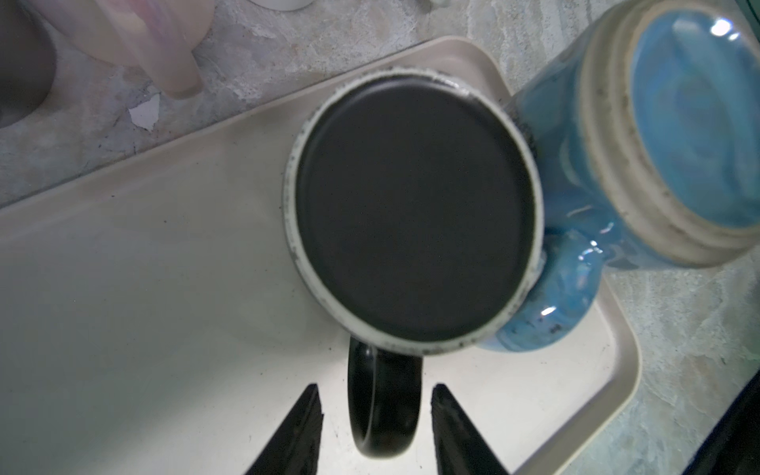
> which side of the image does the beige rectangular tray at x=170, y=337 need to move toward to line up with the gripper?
right
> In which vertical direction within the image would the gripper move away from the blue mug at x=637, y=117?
down
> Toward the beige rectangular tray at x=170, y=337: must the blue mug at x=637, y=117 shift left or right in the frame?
left
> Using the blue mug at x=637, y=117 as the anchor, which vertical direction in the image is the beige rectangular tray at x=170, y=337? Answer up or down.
down
